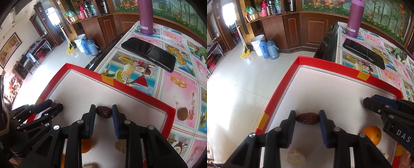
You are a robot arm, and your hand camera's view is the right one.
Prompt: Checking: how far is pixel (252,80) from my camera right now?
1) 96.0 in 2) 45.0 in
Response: 2)

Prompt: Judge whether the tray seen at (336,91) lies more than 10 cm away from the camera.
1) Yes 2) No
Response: 1)

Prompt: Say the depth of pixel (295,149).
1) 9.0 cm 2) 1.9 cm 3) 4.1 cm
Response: 1)

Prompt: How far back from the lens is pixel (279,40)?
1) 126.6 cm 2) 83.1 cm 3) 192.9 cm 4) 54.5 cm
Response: 1)

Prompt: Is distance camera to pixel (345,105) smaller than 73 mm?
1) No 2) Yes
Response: 1)

